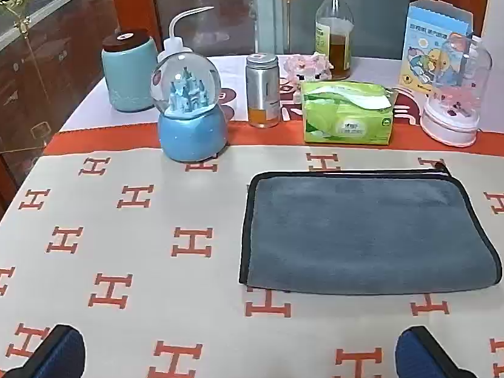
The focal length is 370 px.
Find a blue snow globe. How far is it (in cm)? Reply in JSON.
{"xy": [185, 85], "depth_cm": 47.3}
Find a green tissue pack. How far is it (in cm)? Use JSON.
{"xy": [341, 112], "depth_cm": 50.4}
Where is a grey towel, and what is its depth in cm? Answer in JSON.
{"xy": [334, 232], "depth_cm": 41.6}
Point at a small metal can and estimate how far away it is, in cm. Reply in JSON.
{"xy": [260, 65], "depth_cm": 51.6}
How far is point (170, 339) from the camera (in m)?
0.35
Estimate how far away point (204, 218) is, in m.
0.46
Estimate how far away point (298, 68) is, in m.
0.60
